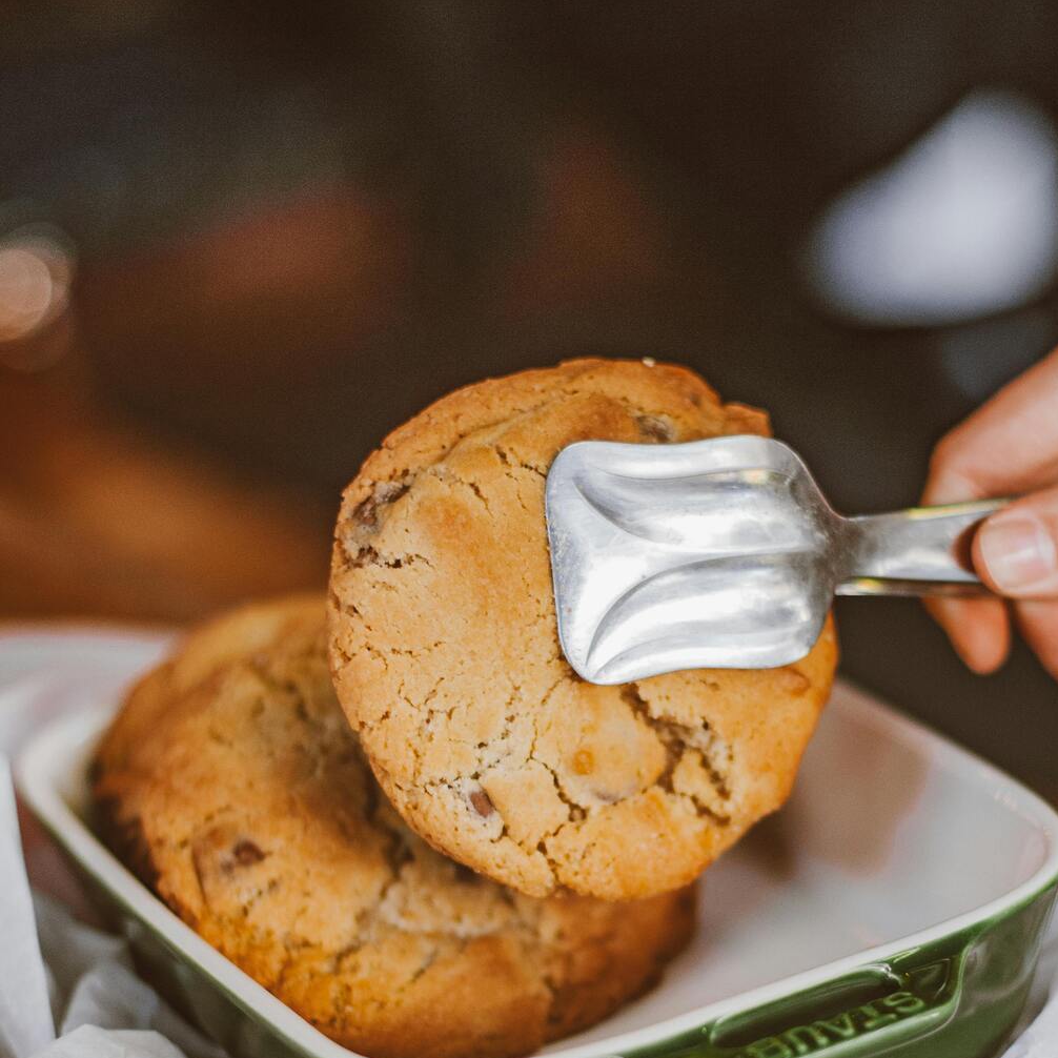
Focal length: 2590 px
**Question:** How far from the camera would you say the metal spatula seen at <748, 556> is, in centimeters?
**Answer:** Approximately 51.8 cm.

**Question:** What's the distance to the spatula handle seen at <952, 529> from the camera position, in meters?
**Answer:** Approximately 0.564 m.

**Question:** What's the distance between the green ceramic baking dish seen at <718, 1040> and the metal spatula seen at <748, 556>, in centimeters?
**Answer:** Approximately 9.6 cm.

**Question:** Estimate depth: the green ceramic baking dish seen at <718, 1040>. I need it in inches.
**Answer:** Approximately 19.6 in.

